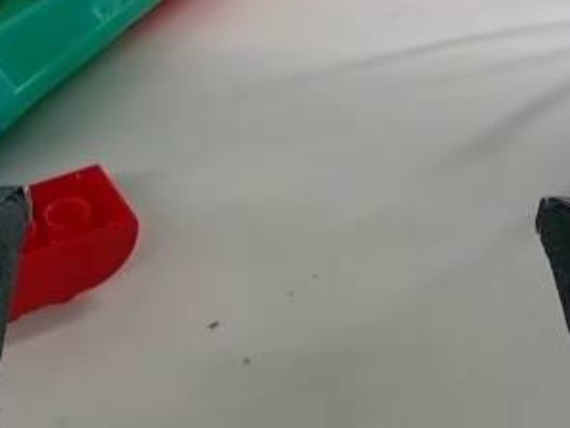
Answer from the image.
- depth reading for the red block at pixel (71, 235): 7.9 in
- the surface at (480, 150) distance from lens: 10.6 in
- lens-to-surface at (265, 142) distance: 10.7 in
